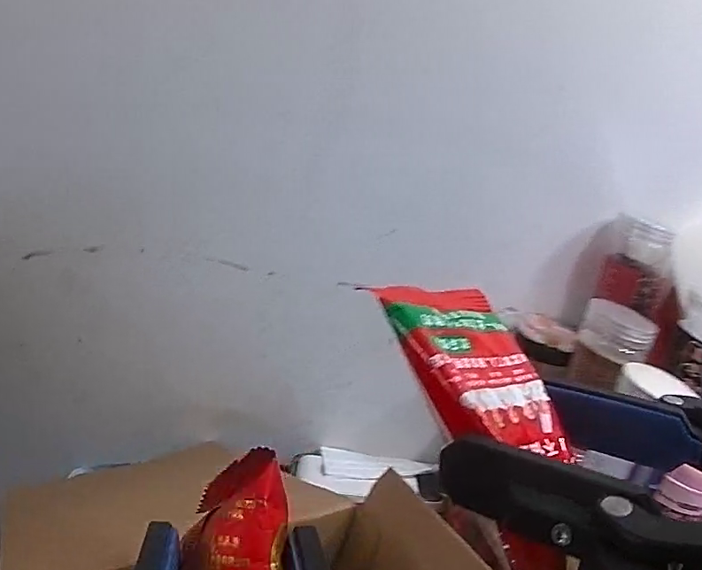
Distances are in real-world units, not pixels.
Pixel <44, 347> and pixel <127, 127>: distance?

Looks like 0.248 m.

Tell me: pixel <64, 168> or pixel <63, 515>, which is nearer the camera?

Pixel <63, 515> is closer.

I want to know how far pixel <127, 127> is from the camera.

Maybe 0.433 m.

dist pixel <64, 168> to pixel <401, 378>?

I get 0.368 m.

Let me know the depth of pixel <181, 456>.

Estimated at 0.492 m.

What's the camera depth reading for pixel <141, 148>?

Around 0.439 m.

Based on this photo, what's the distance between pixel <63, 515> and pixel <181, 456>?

roughly 0.172 m

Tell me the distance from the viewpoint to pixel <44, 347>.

About 0.497 m.

